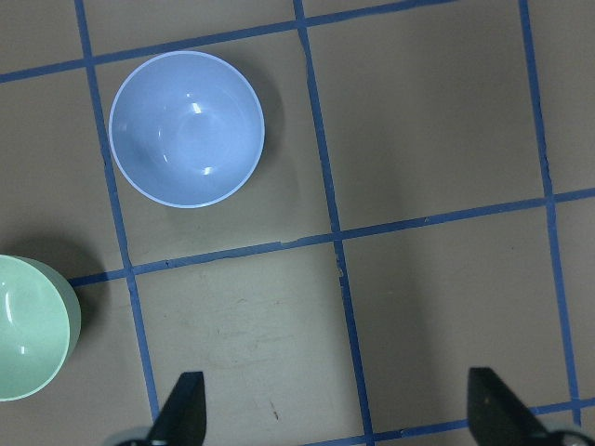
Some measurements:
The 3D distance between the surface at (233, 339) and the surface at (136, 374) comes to 12.2 cm.
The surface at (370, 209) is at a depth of 48.8 cm.
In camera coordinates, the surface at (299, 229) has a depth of 49.0 cm.
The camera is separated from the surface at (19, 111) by 48.8 cm.
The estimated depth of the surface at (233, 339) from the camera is 49.9 cm.
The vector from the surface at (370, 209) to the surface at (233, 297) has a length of 18.6 cm.
